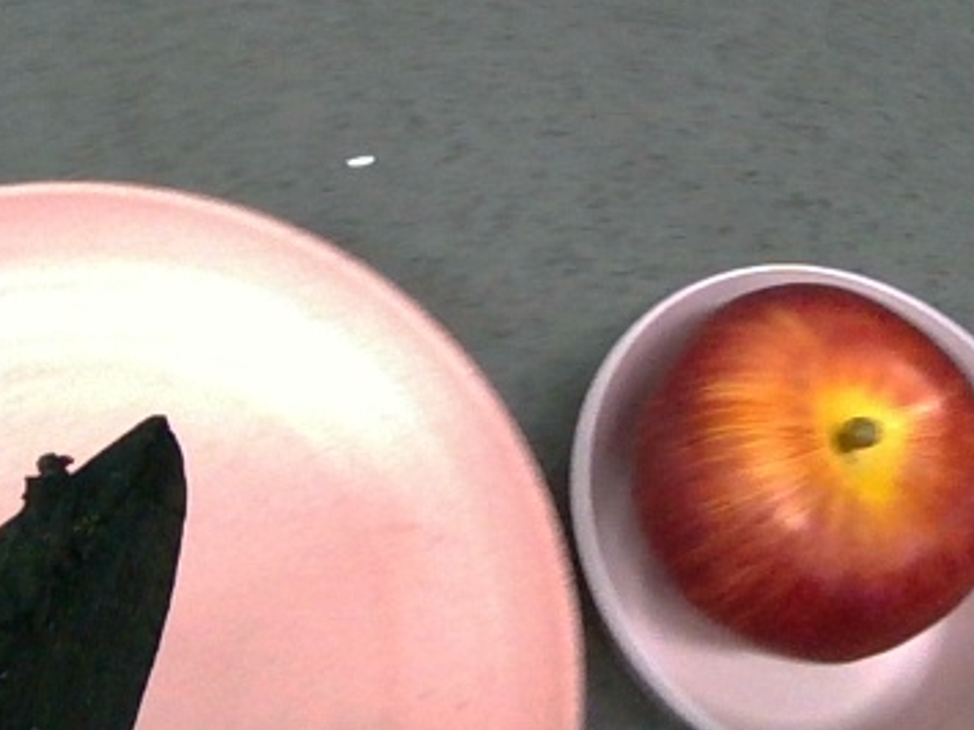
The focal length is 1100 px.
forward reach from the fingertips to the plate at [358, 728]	0.075m
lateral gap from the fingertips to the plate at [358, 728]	left by 0.047m
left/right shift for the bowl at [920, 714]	right by 0.076m
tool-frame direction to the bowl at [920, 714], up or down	down
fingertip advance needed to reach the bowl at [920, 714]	0.080m
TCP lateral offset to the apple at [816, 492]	right by 0.046m
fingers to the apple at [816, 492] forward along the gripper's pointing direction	0.083m
